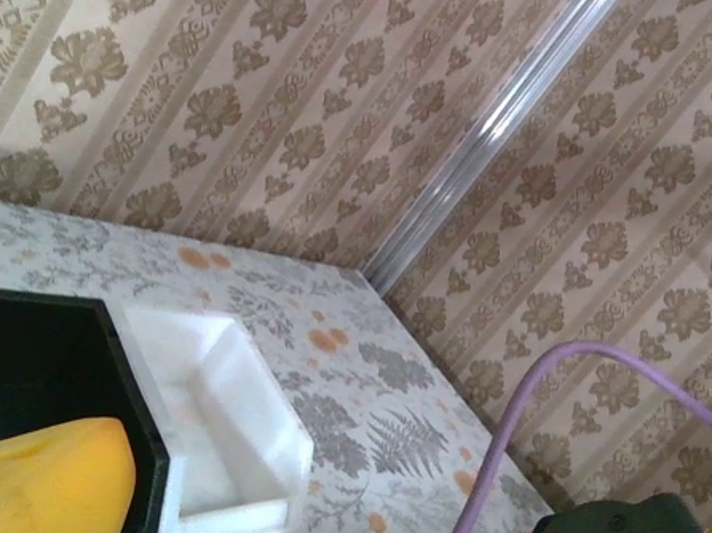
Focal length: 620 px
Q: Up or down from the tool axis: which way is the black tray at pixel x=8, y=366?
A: Down.
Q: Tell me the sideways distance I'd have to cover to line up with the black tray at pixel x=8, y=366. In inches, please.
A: 11.3 inches to the left.
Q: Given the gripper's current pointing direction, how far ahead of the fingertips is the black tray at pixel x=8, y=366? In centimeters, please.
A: Around 26.1 centimeters.
